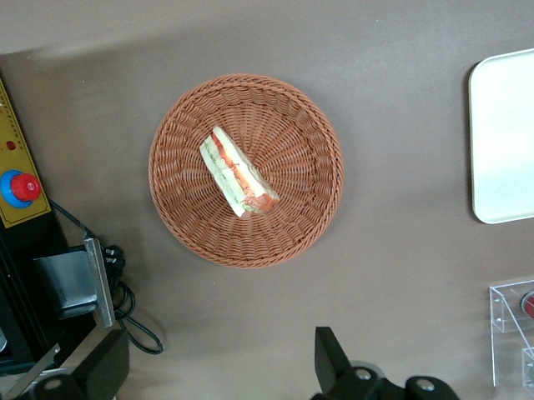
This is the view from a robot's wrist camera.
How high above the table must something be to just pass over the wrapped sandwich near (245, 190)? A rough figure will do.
Its top is 13 cm up.
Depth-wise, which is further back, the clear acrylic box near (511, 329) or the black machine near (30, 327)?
I'd go with the clear acrylic box.
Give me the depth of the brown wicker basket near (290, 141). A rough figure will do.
I'd say 51 cm.
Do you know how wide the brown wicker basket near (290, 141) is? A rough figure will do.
Something like 29 cm.
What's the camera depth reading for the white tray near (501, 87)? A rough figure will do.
The depth is 49 cm.
